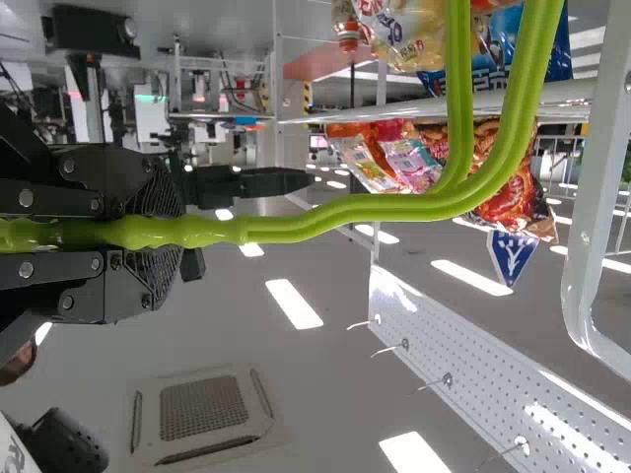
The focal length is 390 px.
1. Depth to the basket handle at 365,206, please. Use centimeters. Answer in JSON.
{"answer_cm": 13.3}
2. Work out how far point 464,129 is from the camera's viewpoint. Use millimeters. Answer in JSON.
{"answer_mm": 141}
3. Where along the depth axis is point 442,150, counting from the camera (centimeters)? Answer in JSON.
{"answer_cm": 73.2}
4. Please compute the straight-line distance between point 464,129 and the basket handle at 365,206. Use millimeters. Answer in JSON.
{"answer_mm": 48}
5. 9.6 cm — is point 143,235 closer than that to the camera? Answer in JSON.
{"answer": false}
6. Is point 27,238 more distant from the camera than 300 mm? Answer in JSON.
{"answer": false}
